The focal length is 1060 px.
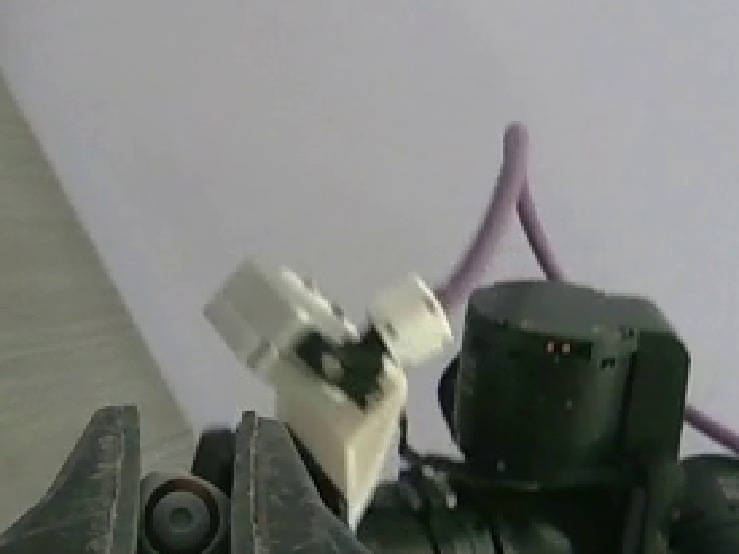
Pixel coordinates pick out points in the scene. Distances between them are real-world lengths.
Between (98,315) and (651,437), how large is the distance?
17.97 inches

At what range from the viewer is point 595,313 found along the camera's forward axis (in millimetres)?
354

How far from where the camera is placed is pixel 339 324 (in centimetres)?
30.2

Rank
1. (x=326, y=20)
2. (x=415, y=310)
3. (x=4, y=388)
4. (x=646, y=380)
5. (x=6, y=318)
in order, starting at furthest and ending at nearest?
1. (x=326, y=20)
2. (x=6, y=318)
3. (x=4, y=388)
4. (x=646, y=380)
5. (x=415, y=310)

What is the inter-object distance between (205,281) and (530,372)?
508 millimetres

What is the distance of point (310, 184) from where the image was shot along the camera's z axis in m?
0.804

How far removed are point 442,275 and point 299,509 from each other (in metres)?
0.684

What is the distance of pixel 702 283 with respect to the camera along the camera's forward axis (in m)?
0.754

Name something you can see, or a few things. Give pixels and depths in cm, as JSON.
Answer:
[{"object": "small grey cap", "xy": [184, 525], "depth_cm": 12.0}]

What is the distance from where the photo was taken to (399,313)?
0.299 meters

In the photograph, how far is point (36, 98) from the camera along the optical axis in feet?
2.716

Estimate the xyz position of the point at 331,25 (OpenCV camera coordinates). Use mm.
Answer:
(-30, -187, 799)

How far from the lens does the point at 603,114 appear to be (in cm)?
76.5

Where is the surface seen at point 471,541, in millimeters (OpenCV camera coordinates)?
(33, 87, 352)

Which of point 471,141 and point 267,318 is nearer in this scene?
point 267,318

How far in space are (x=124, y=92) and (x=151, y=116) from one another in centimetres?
3.1

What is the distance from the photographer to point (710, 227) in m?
0.753

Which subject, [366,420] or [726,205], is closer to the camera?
[366,420]
